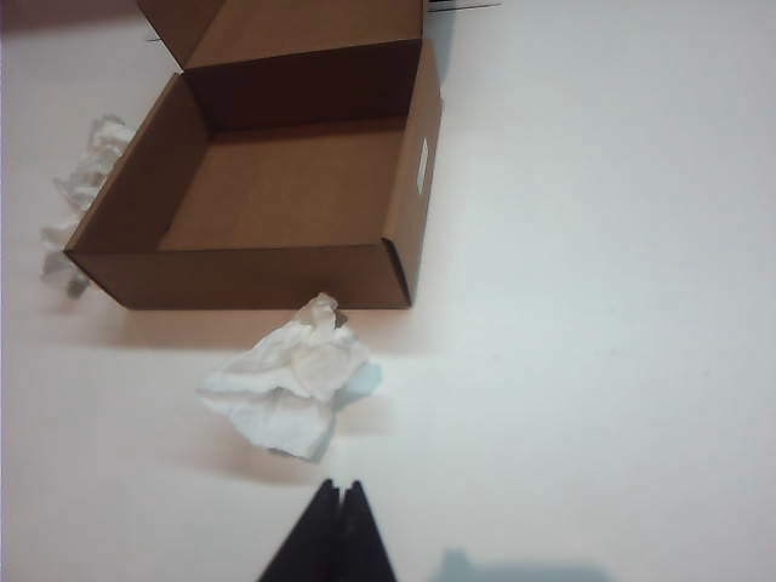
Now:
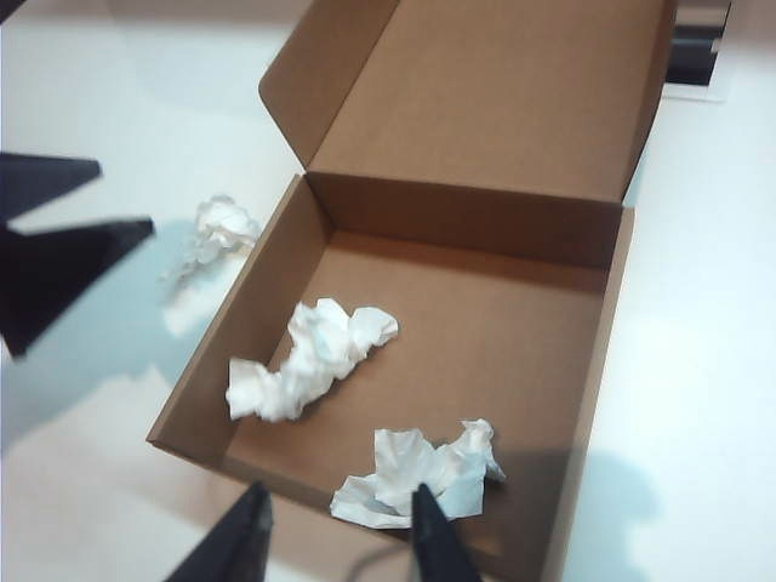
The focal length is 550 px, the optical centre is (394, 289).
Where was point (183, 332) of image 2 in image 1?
hidden
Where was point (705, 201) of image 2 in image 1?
[492, 61]
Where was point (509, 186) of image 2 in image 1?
[342, 45]
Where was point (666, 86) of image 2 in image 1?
[460, 2]
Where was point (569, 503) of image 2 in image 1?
[395, 193]
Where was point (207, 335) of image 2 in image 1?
[108, 180]
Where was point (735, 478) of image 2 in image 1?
[525, 205]
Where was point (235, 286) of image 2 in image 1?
[129, 148]
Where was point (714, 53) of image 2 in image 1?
out of view
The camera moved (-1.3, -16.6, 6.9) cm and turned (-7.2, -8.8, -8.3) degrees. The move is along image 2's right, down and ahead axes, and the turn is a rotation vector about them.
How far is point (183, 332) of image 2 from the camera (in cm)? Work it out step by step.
Same point in image 1: hidden, so can't triangulate
Depth by eye ≈ 39.4 cm
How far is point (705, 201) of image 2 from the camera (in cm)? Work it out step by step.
Same point in image 1: (492, 61)
Lens distortion: small
With the camera's turn undone = (492, 61) rotated by (7.2, 8.8, 8.3) degrees = (633, -13)
Shift in y = -13 - 201 = -214 px
Pixels from centre = -13 - 289 = -302 px
Depth = (focal length · move down - pixels from centre · move ahead) / shift = (550 · (-16.6) - (-302) · 6.9) / (-214) = (-9130 - (-2083.8)) / (-214) = -7046.2 / (-214) = 32.9 cm
